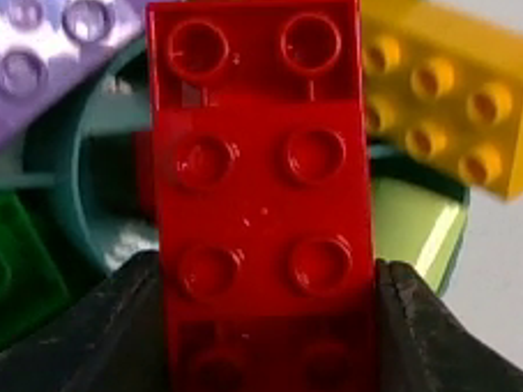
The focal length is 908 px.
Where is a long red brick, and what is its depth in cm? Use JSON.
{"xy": [263, 201], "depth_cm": 13.3}
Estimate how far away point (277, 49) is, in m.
0.130
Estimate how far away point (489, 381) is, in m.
0.092
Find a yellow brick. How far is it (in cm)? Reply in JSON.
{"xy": [464, 93], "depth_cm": 20.1}
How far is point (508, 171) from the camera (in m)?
0.199
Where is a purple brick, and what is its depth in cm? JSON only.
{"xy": [14, 17], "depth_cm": 16.6}
